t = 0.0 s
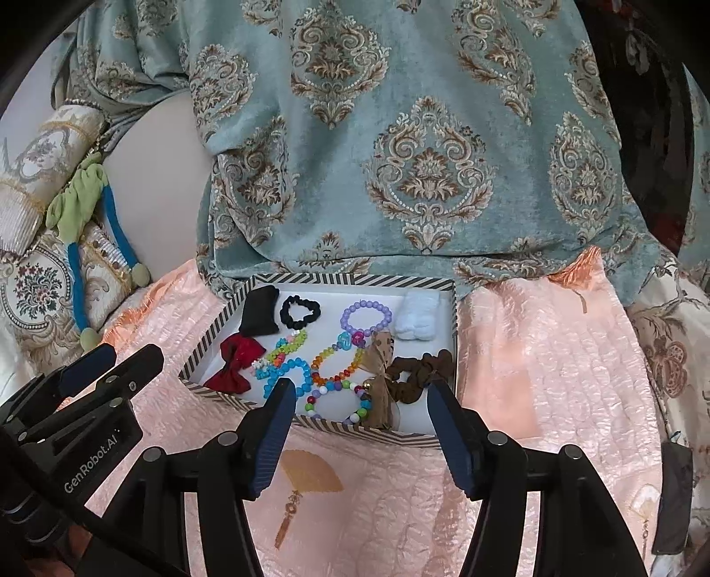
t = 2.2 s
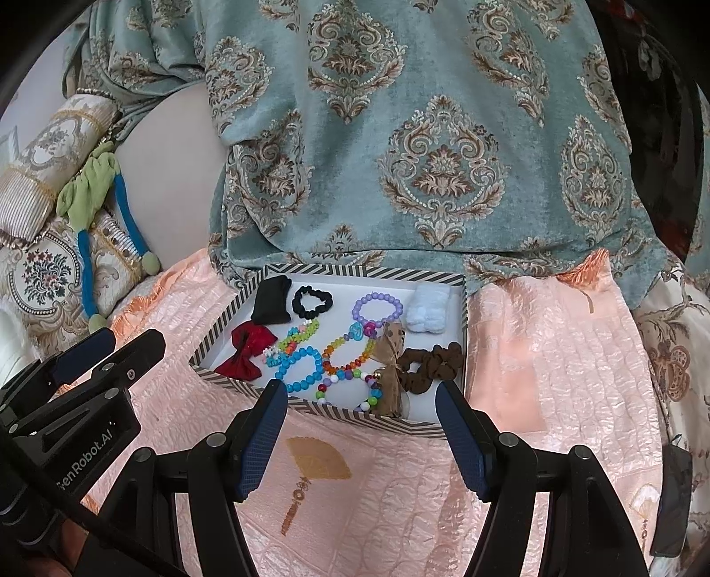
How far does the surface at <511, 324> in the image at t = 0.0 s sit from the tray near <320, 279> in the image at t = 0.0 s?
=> Approximately 11.4 inches.
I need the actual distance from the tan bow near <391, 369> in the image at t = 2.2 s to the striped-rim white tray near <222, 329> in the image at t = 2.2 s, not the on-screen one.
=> Approximately 10.0 inches.
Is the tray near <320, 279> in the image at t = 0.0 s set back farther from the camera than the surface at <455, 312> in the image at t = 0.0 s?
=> Yes.
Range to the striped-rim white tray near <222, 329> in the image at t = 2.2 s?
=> Approximately 14.5 inches.
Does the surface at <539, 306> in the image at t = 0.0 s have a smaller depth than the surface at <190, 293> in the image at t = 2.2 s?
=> Yes.
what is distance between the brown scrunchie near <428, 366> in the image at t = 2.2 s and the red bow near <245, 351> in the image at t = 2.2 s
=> Approximately 9.0 inches.
